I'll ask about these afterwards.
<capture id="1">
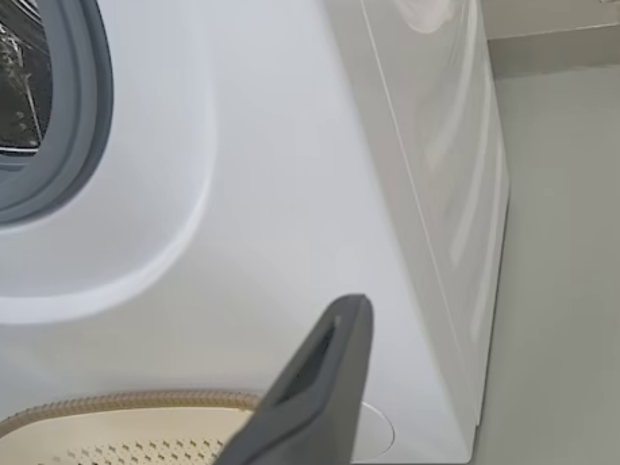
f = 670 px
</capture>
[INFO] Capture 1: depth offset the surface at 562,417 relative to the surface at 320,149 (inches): 7
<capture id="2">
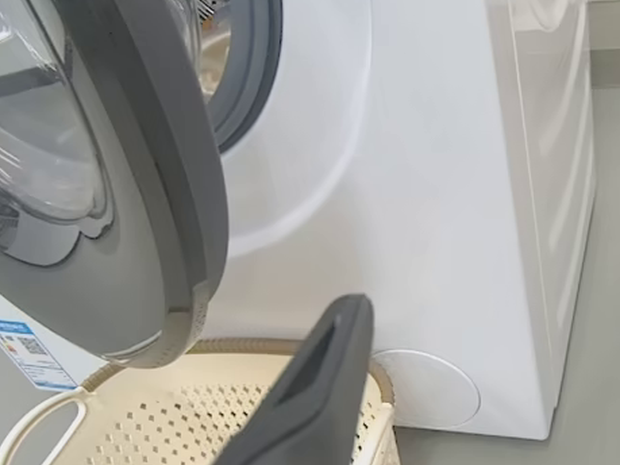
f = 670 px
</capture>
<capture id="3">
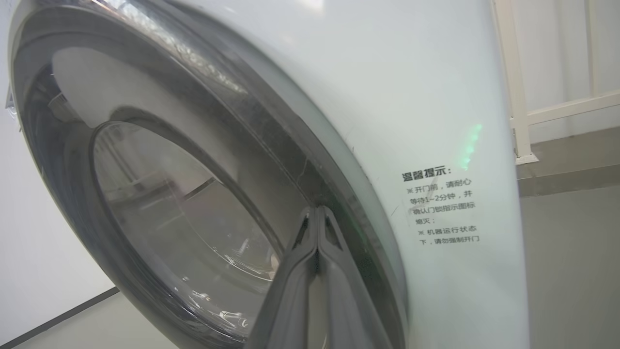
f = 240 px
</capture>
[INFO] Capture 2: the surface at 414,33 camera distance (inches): 14
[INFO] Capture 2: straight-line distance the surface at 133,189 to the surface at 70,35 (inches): 3
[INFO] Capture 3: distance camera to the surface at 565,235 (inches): 22
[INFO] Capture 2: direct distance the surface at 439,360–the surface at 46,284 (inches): 11
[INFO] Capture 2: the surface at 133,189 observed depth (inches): 11
